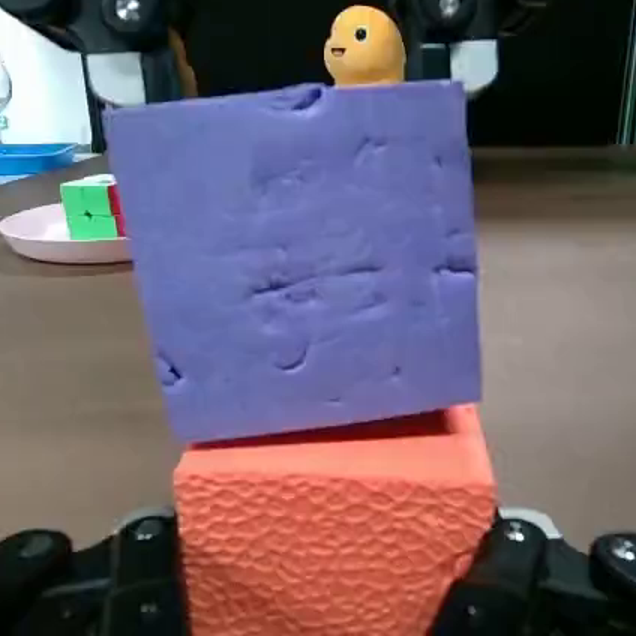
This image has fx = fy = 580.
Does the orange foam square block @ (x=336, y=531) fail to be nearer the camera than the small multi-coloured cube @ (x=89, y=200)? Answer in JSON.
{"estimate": "no"}
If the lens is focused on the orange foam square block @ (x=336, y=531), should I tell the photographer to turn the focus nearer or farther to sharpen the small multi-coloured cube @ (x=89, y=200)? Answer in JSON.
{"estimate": "farther"}
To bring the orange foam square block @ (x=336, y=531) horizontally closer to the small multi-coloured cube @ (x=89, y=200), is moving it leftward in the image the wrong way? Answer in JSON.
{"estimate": "no"}
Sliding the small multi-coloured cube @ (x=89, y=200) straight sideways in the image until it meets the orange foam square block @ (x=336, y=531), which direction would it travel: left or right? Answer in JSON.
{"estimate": "right"}
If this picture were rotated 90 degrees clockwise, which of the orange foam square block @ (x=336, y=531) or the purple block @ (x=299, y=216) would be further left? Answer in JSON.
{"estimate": "the orange foam square block"}
